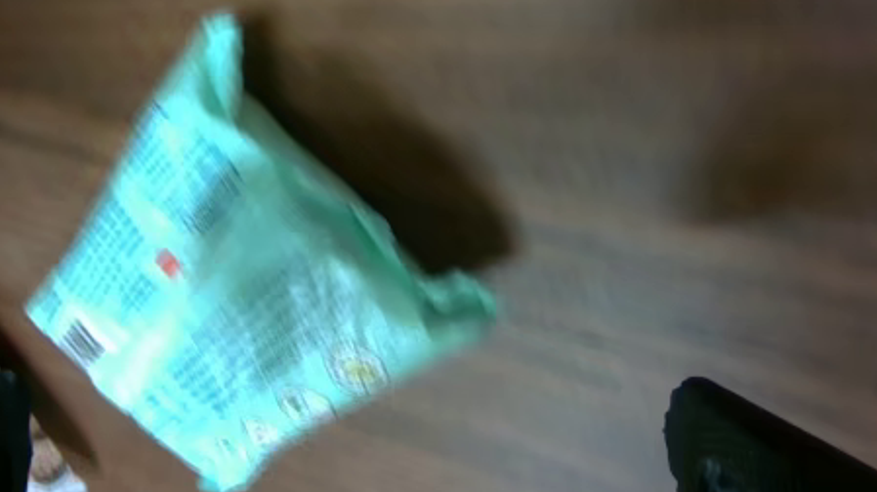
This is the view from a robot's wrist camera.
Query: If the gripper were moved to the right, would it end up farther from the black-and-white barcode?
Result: yes
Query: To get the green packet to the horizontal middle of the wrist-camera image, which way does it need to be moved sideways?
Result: right
